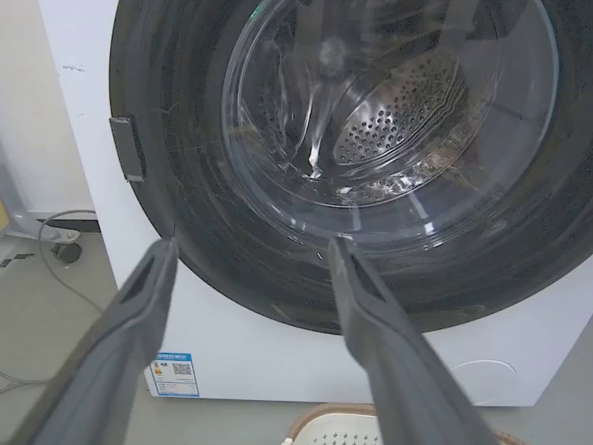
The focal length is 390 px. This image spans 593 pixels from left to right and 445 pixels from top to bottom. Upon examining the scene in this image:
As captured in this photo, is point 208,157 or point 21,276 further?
point 21,276

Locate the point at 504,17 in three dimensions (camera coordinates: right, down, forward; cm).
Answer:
(18.1, -17.9, 34.8)

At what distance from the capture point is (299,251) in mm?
445

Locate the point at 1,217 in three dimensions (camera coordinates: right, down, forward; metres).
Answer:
(-0.773, -0.012, 0.935)

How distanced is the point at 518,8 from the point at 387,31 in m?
0.109

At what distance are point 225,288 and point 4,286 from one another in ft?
2.570

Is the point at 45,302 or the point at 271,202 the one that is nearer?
the point at 271,202

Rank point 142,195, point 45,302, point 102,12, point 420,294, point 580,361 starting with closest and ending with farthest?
point 102,12, point 142,195, point 420,294, point 580,361, point 45,302

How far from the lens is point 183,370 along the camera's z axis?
0.568 metres

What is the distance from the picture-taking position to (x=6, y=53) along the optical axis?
80.7 cm

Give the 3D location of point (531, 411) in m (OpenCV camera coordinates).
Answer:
(0.382, 0.308, 0.644)

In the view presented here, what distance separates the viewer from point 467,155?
0.438 meters

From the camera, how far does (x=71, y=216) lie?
3.391 ft

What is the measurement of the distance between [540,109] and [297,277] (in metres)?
0.294

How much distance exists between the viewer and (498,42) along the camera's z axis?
36.5cm

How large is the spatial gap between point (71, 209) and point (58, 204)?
0.118 ft

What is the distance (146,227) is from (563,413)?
2.327ft

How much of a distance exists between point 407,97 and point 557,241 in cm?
20.5

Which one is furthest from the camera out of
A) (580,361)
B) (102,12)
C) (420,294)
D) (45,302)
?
(45,302)

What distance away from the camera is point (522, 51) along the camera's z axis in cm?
36.2

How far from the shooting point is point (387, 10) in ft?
1.152

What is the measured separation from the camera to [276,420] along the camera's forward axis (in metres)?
0.606
